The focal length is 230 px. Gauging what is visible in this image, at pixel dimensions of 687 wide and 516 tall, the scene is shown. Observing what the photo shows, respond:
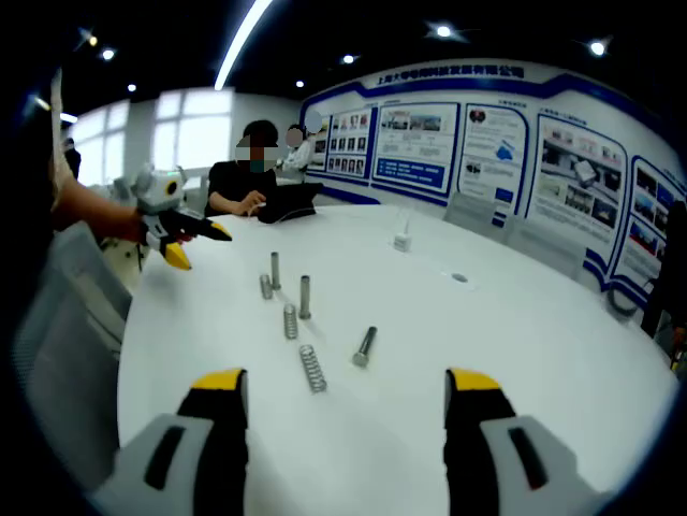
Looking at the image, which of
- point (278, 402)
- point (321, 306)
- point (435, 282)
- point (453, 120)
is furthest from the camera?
point (453, 120)

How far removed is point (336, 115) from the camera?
10.449ft

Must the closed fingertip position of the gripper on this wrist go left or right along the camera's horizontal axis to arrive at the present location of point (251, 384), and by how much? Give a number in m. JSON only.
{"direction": "left", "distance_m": 0.094}

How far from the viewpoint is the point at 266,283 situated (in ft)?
1.079

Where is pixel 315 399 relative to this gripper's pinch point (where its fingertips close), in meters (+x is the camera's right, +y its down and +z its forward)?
(-0.033, 0.058, 0.052)

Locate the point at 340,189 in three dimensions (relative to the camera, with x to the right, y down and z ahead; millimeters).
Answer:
(-106, -1228, 3482)

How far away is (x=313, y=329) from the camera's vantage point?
266 millimetres

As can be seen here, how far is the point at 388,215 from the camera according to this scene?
0.949 m

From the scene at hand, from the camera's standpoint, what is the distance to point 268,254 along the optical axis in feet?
1.484

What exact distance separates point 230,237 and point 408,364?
1.055 ft

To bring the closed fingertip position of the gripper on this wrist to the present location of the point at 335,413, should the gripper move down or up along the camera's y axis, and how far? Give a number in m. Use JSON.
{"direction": "down", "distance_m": 0.065}

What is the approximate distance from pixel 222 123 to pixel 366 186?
3.115 m

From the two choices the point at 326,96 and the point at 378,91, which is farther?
the point at 326,96

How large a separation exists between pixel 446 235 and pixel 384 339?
63.3 centimetres

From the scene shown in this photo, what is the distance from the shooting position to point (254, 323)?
0.260 meters

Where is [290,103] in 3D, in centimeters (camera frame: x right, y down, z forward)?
(-123.4, -351.5, 386.0)

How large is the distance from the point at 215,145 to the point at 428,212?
12.922ft

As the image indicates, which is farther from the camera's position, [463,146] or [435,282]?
[463,146]

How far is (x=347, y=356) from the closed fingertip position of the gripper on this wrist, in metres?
0.112

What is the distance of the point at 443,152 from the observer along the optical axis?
1965 millimetres

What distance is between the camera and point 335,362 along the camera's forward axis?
0.728 feet

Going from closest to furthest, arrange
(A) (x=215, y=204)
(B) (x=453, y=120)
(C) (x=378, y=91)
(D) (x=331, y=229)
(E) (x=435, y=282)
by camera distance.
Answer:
1. (E) (x=435, y=282)
2. (D) (x=331, y=229)
3. (A) (x=215, y=204)
4. (B) (x=453, y=120)
5. (C) (x=378, y=91)

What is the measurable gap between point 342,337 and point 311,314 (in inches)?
2.24

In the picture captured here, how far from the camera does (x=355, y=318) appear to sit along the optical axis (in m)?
0.294

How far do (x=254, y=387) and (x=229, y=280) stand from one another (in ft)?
0.714

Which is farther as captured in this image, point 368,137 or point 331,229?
point 368,137

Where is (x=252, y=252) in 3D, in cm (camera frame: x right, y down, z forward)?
(-20.1, -3.1, 45.2)
